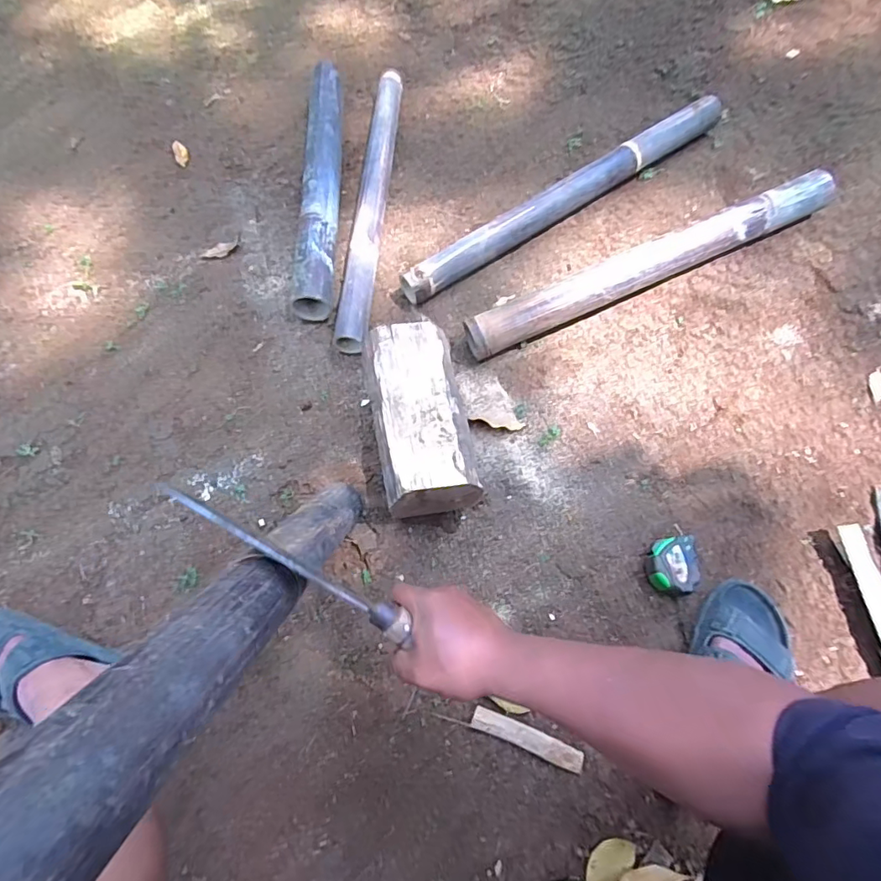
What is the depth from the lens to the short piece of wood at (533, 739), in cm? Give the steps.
Edge pixels: (473, 714), (583, 764)
Real size across the line of sight ≈ 15.5 cm
Apparent size = √((583 − 473)² + (764 − 714)²) = 121 px
Focal length ≈ 520 px
Distance from the camera = focal length × real size / apparent size = 520 × 15.5 / 121 = 66.6 cm
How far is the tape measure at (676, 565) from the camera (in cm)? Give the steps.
Edge pixels: (676, 535), (676, 596)
Real size across the line of sight ≈ 8.5 cm
Apparent size = 596 − 535 = 61 px
Distance from the camera = focal length × real size / apparent size = 520 × 8.5 / 61 = 72.5 cm
